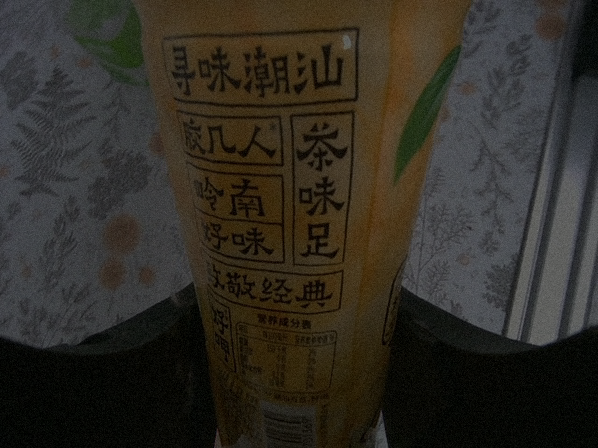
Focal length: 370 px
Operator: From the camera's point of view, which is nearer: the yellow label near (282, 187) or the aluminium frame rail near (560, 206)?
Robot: yellow label
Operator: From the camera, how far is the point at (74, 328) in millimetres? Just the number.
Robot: 367
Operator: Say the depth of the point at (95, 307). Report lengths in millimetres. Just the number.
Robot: 369
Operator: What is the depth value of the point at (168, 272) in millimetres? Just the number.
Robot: 366
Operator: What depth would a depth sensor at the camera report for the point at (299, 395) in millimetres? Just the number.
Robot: 82
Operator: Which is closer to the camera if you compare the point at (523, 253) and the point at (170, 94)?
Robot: point at (170, 94)
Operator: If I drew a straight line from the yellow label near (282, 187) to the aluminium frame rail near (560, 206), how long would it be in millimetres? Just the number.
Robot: 366
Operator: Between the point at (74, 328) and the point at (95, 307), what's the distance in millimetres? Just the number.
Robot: 29
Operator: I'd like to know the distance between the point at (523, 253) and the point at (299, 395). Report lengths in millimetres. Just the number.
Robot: 322
